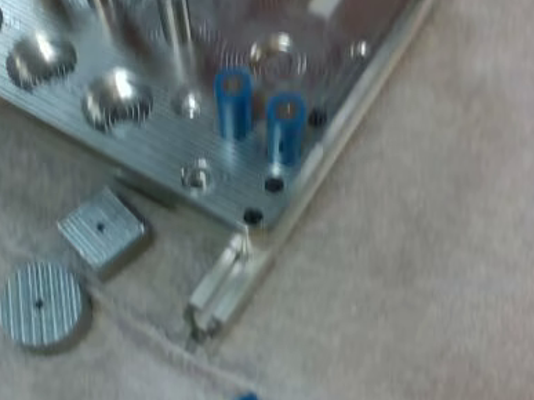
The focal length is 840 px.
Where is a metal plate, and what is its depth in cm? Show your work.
Position in the image: (44, 311)
Endpoints: (19, 269), (64, 348)
Size in pixels = √((64 - 19)² + (348 - 269)²) = 91 px
Actual size ≈ 5.3 cm
Distance from the camera = focal length × actual size / size in pixels = 840 × 5.3 / 91 = 48.9 cm
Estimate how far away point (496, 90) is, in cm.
51.9
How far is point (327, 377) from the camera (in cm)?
47.7
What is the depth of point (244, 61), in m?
0.473
